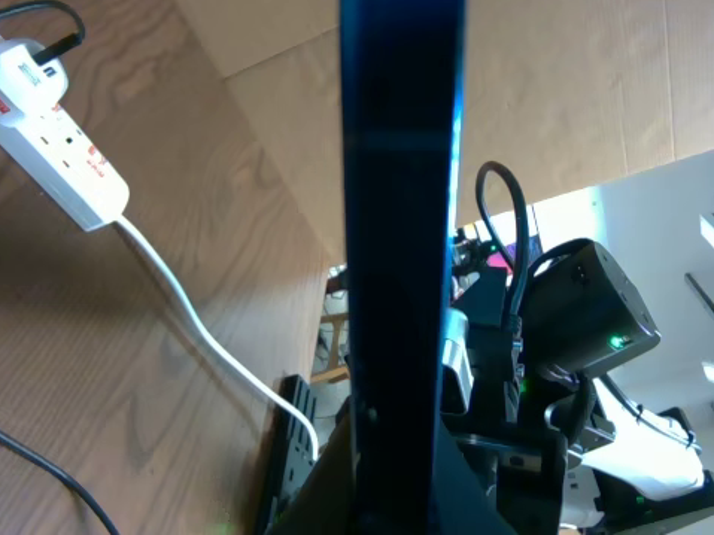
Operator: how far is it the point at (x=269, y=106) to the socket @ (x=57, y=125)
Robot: 439 millimetres
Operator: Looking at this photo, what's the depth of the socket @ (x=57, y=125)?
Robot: 422 millimetres
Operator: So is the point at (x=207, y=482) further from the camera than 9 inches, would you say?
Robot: Yes
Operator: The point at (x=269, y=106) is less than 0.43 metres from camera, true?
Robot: No
